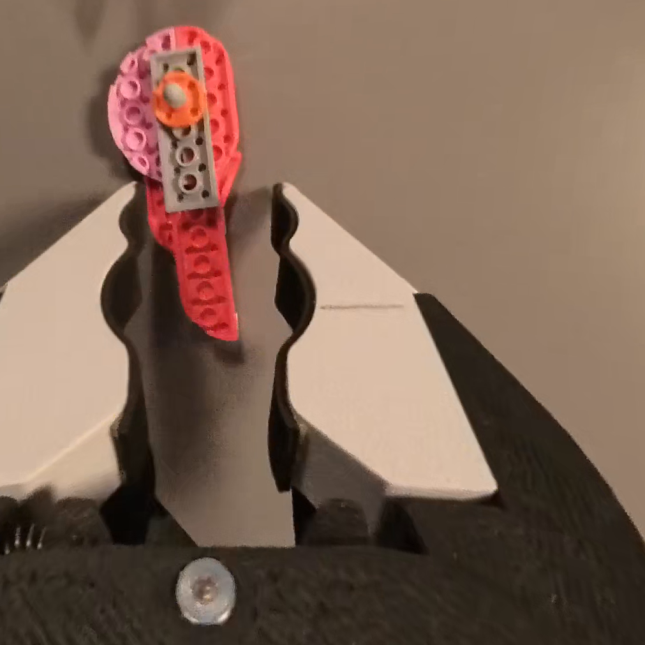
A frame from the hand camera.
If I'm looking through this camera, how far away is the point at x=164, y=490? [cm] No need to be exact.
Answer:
17cm, roughly.
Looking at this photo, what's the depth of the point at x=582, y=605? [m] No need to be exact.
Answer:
About 0.07m.
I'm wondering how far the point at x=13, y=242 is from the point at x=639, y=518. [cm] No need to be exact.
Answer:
20cm
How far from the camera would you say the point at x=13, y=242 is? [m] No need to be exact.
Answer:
0.16m.
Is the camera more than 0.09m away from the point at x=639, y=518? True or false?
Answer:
true
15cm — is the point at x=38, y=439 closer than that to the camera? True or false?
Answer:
true
